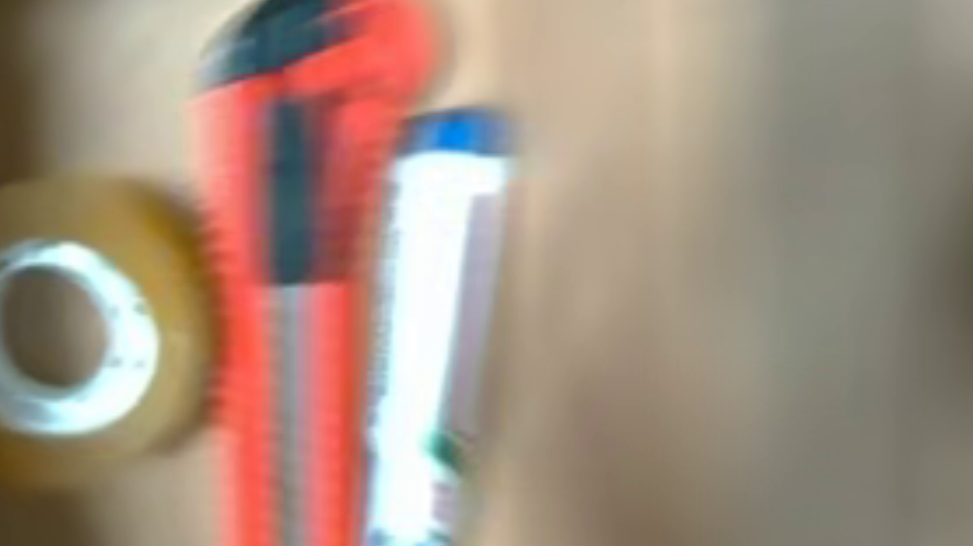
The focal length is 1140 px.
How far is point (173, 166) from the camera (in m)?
0.224
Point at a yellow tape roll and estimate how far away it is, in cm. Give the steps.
Location: (96, 232)
Opposite edges: (54, 180), (54, 484)
Size in pixels = 484 - 180 = 304 px
Real size ~ 6.2 cm
Depth = focal length * real size / size in pixels = 1140 * 6.2 / 304 = 23.2 cm
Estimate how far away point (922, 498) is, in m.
0.266
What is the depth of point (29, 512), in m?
0.235
